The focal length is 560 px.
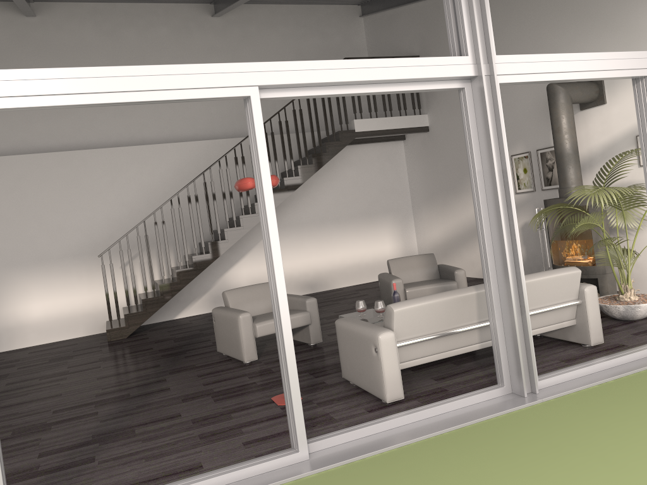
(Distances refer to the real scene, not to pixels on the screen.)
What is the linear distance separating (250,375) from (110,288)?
4.78 metres

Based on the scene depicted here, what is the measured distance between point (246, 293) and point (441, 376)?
271cm

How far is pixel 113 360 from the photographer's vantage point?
22.6 feet

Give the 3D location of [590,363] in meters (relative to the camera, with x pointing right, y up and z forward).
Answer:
(1.97, -1.05, 4.12)

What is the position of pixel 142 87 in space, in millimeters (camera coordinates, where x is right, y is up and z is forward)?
(-972, 717, 3007)

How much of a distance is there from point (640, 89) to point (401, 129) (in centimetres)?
582

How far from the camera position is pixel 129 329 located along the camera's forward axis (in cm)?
835

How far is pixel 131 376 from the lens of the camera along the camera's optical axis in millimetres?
5961

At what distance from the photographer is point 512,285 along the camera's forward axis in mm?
3776

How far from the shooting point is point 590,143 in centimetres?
702

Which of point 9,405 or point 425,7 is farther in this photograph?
point 425,7

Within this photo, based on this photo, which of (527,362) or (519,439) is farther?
(527,362)

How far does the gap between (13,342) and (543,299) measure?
7855mm

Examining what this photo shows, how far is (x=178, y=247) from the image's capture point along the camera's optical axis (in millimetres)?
8650

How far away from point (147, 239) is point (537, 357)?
593 centimetres

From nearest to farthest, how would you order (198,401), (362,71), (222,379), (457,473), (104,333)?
1. (457,473)
2. (362,71)
3. (198,401)
4. (222,379)
5. (104,333)

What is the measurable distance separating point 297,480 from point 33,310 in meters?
7.21

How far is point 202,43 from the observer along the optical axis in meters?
10.9

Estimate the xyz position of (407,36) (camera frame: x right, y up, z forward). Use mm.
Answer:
(1587, 3500, 10615)

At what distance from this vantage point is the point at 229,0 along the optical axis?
32.2ft

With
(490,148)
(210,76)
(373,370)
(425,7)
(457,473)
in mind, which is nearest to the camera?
(457,473)

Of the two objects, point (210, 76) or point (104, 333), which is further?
point (104, 333)

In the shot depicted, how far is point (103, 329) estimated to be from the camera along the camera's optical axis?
914cm
